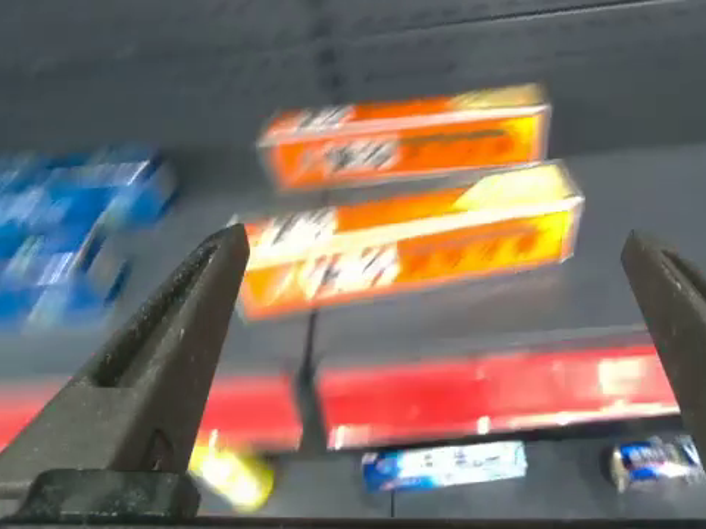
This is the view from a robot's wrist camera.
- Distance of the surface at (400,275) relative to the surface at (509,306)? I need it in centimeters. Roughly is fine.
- Around 6 centimeters, point to point.
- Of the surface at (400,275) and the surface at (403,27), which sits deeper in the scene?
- The surface at (403,27) is more distant.
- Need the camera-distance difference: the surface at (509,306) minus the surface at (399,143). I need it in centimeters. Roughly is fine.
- Close to -7 centimeters.
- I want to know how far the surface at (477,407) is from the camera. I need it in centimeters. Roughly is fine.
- That's 24 centimeters.
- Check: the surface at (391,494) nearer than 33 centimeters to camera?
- No
